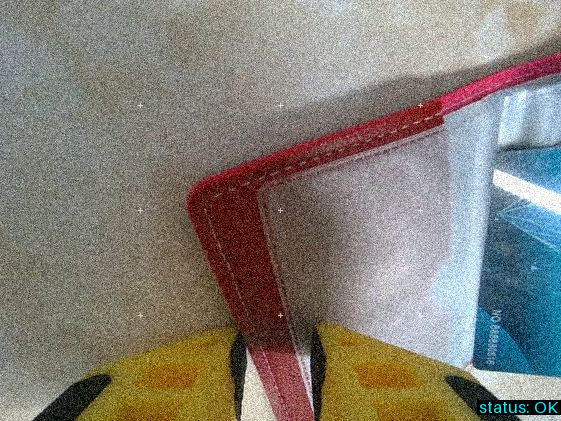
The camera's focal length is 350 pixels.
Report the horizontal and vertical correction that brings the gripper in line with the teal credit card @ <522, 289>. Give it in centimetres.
right by 7 and up by 1
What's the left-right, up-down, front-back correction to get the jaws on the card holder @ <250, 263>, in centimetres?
left by 1, up by 3 and back by 0
